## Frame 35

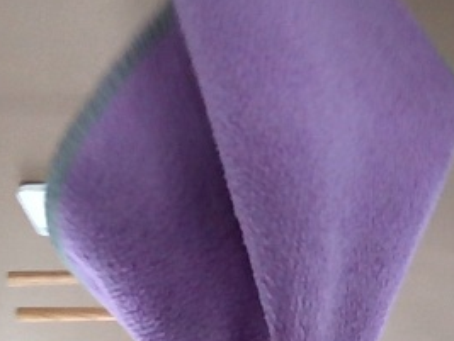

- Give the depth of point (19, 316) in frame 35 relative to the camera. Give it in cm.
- Approx. 106.2 centimeters
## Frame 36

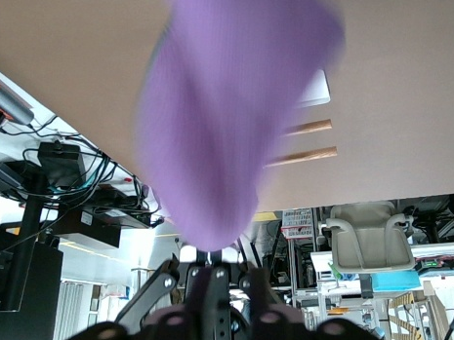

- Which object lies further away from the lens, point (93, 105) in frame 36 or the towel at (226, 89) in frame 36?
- Point (93, 105) in frame 36
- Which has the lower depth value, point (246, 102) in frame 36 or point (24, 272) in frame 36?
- Point (246, 102) in frame 36
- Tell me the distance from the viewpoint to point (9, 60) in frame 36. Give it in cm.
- Approx. 57.4 centimeters
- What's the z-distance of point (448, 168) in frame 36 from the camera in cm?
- Approx. 90.5 centimeters
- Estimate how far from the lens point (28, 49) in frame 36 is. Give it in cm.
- Approx. 55.2 centimeters
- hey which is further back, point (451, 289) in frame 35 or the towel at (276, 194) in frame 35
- Point (451, 289) in frame 35
